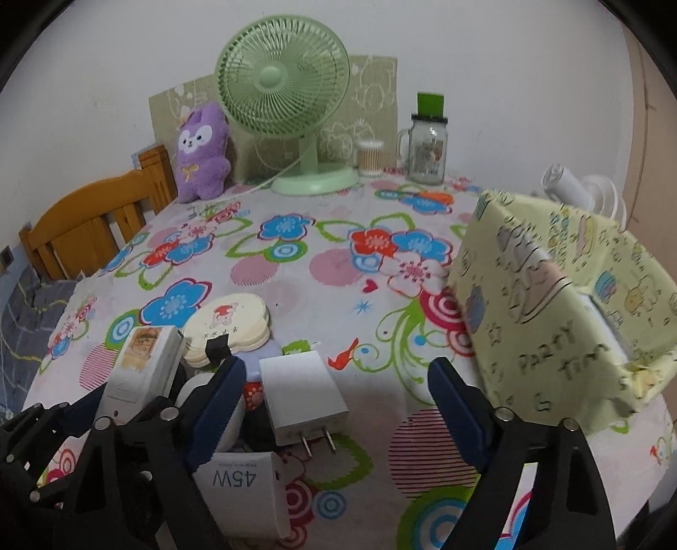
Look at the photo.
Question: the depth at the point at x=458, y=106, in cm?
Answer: 45.9 cm.

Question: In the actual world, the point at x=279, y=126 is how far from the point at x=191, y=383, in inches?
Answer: 14.5 in.

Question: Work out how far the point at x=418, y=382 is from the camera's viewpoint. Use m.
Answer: 0.156 m.

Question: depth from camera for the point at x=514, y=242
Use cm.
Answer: 11.0 cm.

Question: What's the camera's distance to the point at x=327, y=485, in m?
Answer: 0.110 m.

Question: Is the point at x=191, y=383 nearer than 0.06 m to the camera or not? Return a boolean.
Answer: False

